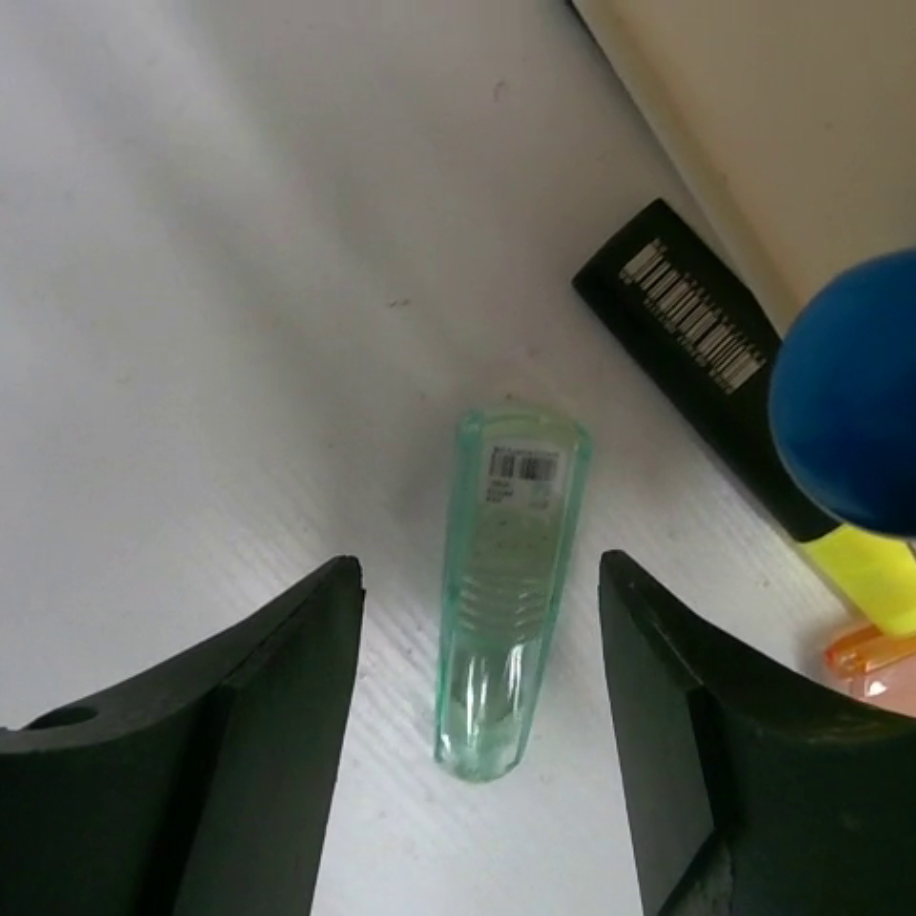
How far away does the translucent green ribbed tube sit from the point where this was shot?

6 in

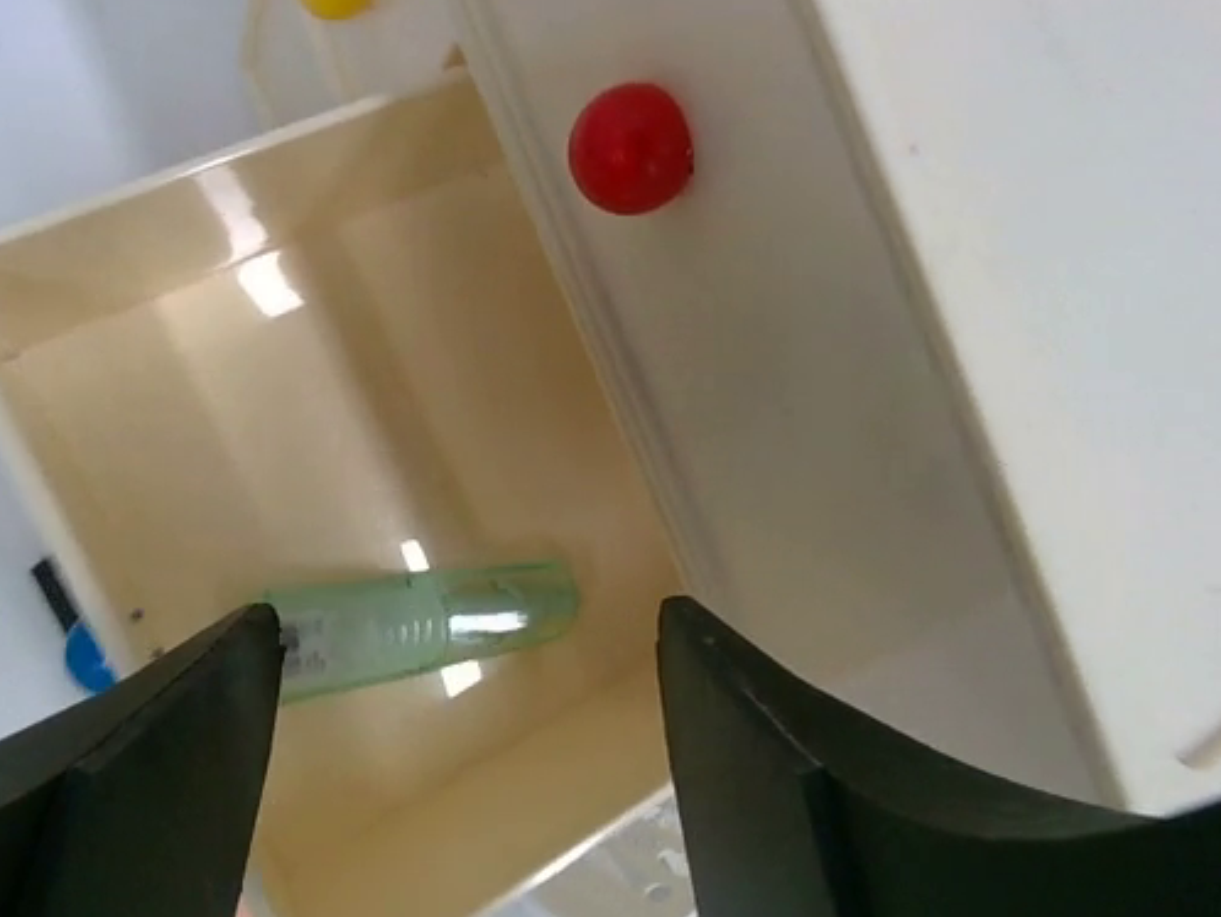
How far away does the red-knobbed sit from the point where this was shot?

6 in

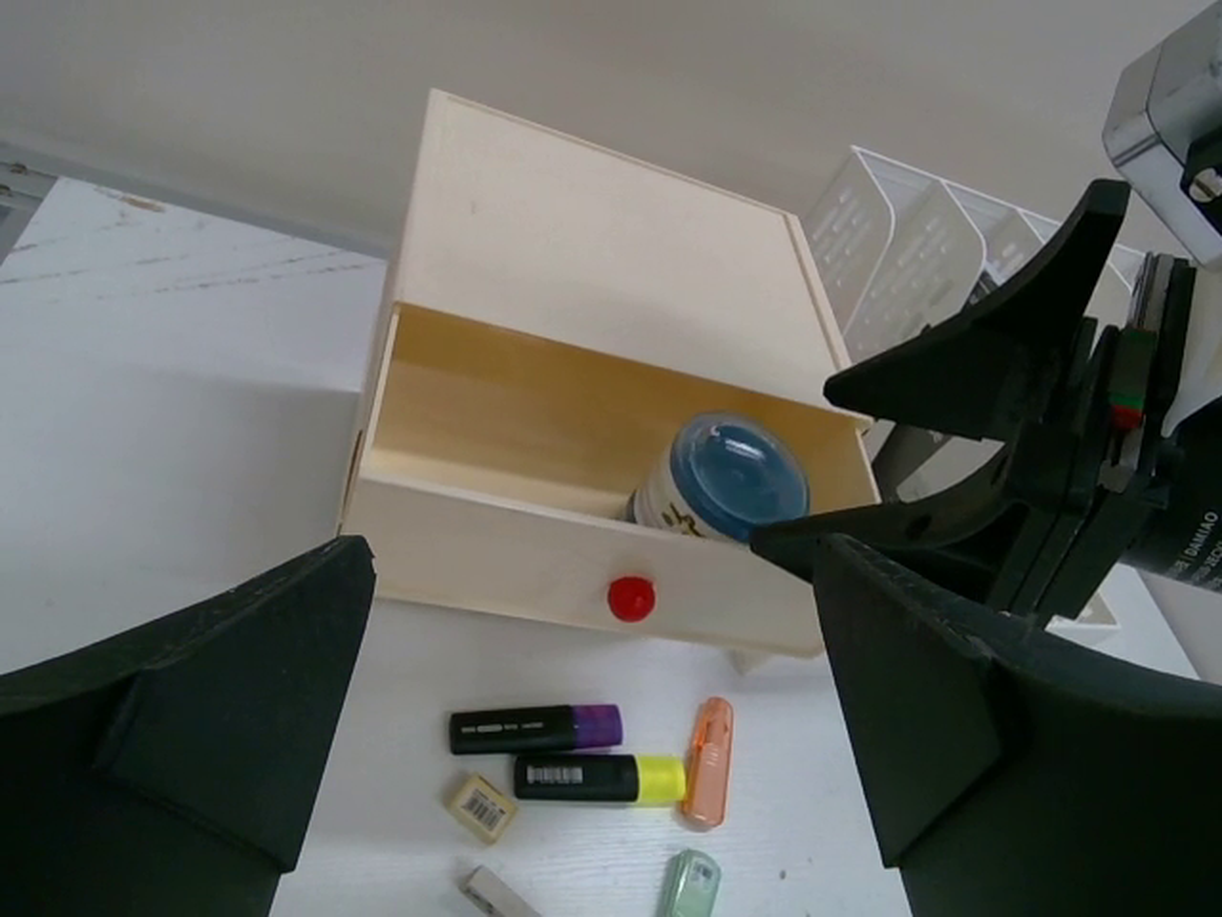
How far away does the blue-lidded jar sit from the point where this was shot?

12 in

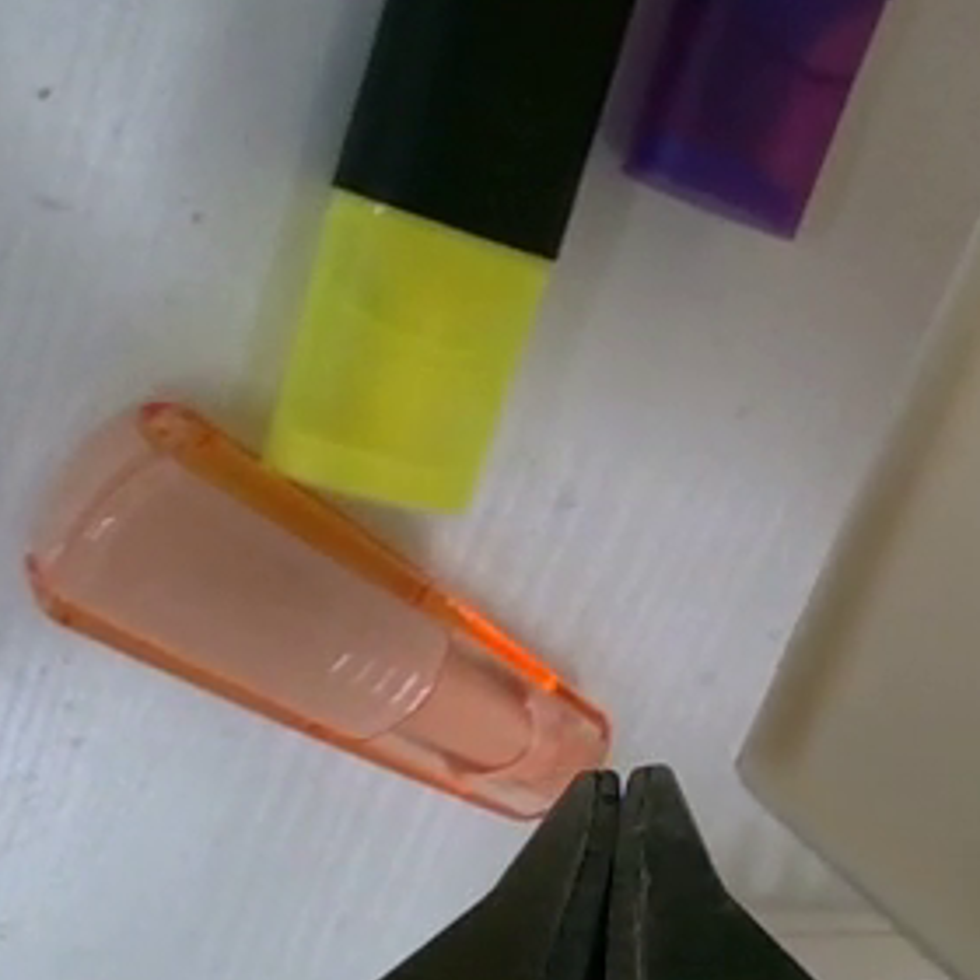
How far away does the black yellow-capped highlighter sit from the point where this was shot?

6 in

